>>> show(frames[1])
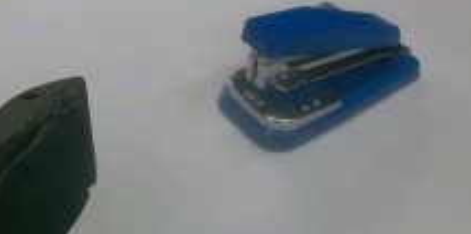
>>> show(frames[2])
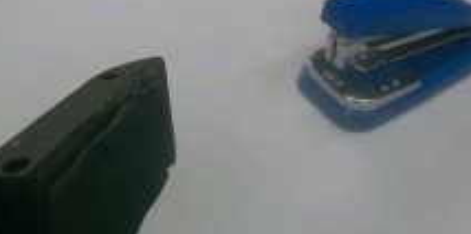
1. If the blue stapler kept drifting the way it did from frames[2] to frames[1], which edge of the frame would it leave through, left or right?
Left
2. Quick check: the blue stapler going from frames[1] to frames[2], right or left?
Right
